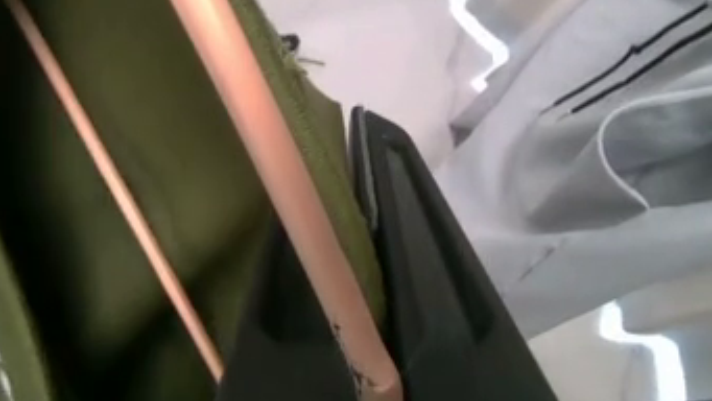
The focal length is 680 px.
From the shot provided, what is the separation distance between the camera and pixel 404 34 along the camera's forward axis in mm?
1508

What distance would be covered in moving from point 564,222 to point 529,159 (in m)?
0.10

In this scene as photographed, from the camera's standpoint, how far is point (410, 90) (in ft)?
4.79

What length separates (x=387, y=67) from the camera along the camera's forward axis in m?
1.46

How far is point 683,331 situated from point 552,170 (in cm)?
105.3

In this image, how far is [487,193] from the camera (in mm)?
682

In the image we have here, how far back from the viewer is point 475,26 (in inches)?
63.01

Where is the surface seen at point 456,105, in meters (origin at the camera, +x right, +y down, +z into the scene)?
(0.218, -0.212, 1.501)

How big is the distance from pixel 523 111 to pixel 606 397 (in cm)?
98.6

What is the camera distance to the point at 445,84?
1.51 m

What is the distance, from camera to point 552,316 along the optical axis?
0.49m

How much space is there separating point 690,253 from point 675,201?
0.04 meters

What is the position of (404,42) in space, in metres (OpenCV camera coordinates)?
(0.105, -0.353, 1.498)

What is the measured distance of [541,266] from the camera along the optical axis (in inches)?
19.89

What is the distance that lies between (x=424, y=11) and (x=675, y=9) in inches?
40.17

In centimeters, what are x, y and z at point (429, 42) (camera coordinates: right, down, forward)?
(16.4, -35.9, 153.0)

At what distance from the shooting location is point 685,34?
1.632 ft

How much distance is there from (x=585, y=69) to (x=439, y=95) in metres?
0.86
